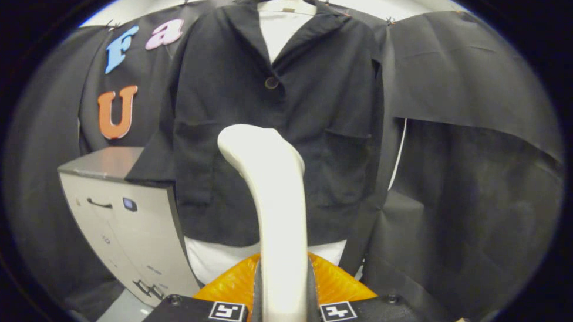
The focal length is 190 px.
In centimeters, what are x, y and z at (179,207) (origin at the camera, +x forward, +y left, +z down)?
(28.5, 18.8, 8.9)

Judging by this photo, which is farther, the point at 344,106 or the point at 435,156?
the point at 435,156

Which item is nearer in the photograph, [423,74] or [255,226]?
[255,226]

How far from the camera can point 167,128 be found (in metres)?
0.329

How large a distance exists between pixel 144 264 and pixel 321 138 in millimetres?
621

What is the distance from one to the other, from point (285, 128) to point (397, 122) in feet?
2.443

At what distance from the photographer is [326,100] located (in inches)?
11.88

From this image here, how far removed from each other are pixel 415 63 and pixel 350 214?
804 millimetres

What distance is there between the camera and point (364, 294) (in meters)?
0.068

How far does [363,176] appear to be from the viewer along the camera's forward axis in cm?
32.8

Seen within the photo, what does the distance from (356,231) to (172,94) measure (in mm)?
962

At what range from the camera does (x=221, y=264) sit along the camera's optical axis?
1.003 ft

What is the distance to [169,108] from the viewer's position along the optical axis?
316 millimetres

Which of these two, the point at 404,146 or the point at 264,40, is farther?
the point at 404,146

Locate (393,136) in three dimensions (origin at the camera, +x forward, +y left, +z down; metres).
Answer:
(0.806, -0.512, -0.149)

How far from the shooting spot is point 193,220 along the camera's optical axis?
0.289m

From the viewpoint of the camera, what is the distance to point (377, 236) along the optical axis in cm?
84.2

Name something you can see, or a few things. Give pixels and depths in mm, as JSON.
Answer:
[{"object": "black jacket", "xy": [226, 94], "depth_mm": 276}]
